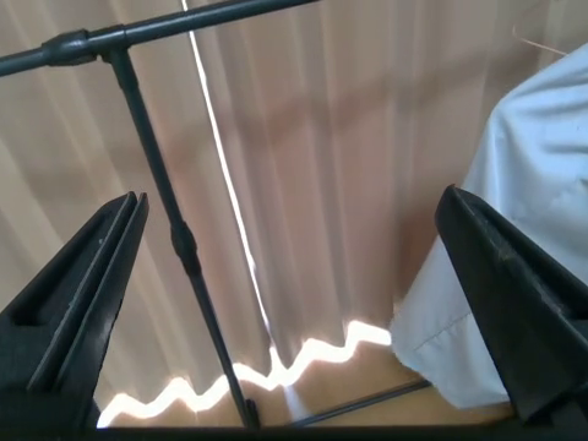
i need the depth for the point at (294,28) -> 63.8 centimeters
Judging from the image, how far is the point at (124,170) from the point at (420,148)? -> 59.1 centimeters
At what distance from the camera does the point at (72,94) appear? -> 58.1 centimeters
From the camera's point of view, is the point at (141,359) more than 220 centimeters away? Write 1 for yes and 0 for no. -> 0
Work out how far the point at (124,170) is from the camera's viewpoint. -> 67.6 centimeters
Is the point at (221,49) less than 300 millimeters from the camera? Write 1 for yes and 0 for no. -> 0
